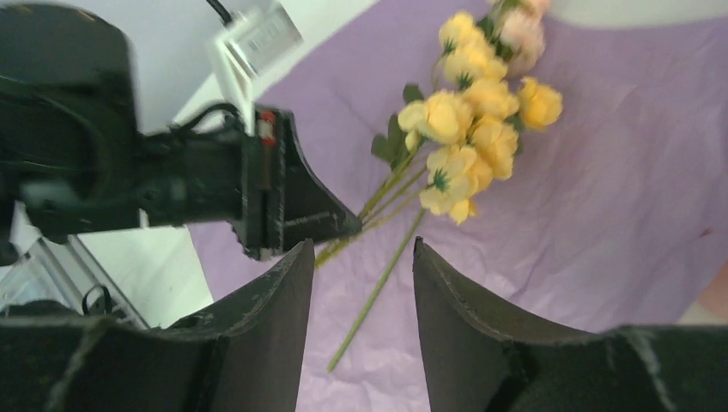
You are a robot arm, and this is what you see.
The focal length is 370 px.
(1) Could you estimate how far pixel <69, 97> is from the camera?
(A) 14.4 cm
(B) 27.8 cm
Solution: A
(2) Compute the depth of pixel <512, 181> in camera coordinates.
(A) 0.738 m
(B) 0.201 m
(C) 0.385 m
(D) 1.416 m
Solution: C
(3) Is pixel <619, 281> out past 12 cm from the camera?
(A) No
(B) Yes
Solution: B
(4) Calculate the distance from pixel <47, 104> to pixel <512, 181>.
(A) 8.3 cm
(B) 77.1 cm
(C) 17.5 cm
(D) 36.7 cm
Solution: D
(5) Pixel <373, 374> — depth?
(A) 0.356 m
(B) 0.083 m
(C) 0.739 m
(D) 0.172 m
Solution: A
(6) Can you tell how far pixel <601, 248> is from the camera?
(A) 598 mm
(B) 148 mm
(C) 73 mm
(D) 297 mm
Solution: D
